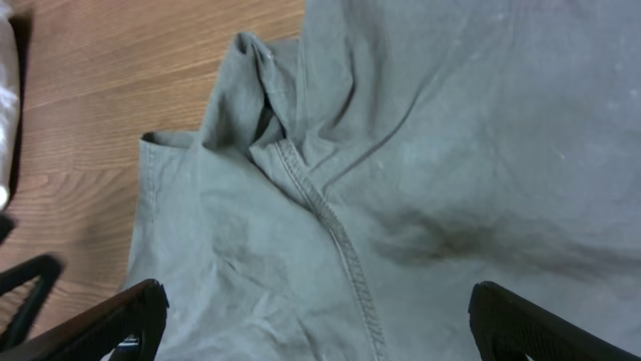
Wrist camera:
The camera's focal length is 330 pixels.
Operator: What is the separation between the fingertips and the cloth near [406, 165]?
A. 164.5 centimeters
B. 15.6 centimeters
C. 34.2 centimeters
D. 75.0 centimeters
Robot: B
